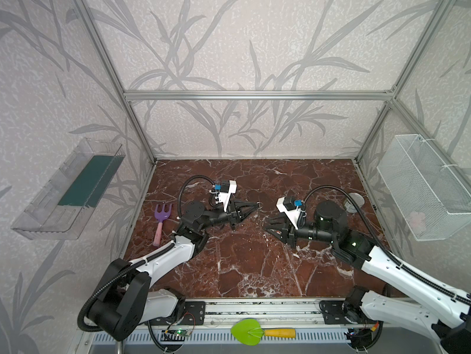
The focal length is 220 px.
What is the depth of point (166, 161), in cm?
123.3
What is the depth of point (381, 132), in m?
1.098
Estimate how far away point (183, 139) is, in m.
1.182
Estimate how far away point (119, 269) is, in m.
0.441
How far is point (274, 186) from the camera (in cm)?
111.5
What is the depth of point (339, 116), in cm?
107.6
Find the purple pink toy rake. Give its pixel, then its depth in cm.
(161, 216), 99.0 cm
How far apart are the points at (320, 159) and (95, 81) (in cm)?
111.1
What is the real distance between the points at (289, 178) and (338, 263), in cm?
47.0
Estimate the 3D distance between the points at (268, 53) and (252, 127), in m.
0.362
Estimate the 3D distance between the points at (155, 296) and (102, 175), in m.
0.395
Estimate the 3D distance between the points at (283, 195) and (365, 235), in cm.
55.1
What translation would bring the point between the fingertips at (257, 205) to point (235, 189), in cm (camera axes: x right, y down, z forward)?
-7.0, -5.4, -5.4
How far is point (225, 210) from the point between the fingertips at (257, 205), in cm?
10.6
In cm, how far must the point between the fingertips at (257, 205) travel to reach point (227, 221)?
10.9
